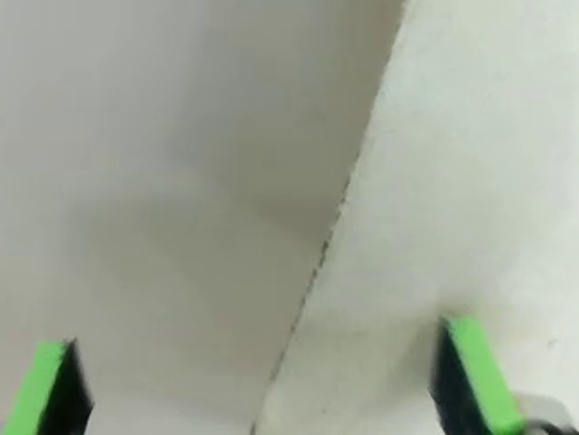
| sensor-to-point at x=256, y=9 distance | 10.1 in. |
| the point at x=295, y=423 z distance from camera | 6.2 in. |
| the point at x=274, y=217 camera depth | 11.1 in. |
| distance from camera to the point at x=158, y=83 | 10.4 in. |
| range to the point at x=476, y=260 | 6.0 in. |
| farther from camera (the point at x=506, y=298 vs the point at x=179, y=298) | The point at x=179, y=298. |
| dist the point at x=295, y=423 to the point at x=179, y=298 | 5.6 in. |
